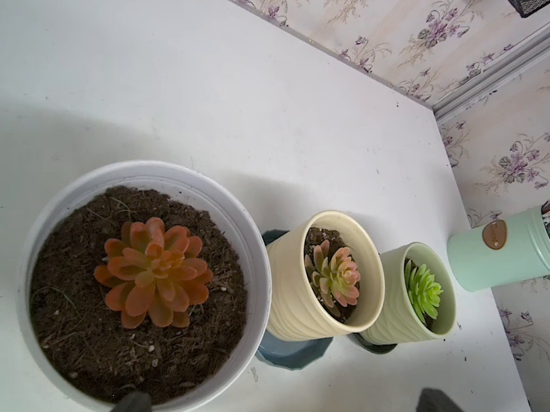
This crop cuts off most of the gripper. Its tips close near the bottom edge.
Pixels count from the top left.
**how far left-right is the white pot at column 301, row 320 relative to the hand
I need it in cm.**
1.2 centimeters to the right, more or less.

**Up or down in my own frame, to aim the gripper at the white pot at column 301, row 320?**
The gripper should go down.

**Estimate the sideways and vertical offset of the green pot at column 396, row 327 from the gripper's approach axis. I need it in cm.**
Move the gripper 11.8 centimeters to the right and 17.1 centimeters down.

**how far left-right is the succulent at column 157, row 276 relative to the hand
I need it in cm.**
7.1 centimeters to the left, more or less.

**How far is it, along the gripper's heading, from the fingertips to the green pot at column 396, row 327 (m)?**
About 0.209 meters along the axis.

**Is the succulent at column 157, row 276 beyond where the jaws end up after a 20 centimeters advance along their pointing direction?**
No.

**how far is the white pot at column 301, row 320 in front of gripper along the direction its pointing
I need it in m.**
Still 0.153 meters.

